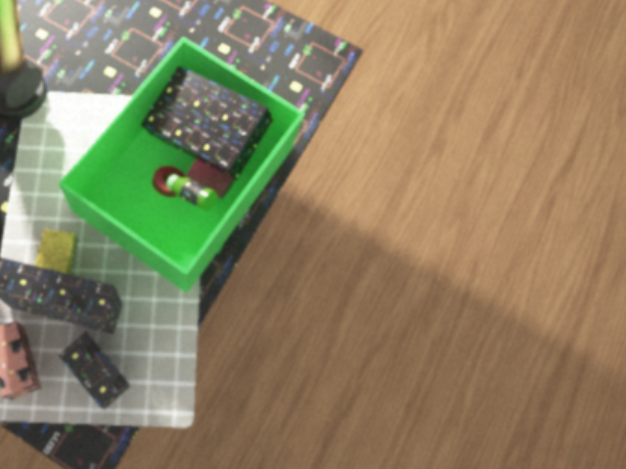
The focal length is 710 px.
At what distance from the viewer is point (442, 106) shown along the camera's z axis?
104.11 inches

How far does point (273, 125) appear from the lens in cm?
152.8

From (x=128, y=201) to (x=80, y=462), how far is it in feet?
1.679

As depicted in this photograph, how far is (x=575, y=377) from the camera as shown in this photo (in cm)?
242.9

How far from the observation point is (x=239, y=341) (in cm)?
228.4

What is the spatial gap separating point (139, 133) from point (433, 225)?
126.6 cm

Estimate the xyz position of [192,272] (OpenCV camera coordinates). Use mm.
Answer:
(-227, 70, 1338)

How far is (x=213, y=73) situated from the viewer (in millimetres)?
1474

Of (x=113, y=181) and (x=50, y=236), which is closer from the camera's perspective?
(x=50, y=236)

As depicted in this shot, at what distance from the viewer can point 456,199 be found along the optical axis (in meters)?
2.544

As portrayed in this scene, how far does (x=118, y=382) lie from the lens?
1307 millimetres

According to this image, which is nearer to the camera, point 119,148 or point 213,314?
point 119,148

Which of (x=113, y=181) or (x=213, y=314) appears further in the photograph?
(x=213, y=314)

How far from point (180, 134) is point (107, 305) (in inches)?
14.66

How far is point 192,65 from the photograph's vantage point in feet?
4.917

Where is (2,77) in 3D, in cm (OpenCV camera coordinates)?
(-63.2, -31.6, 136.4)

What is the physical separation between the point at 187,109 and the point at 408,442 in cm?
134.0

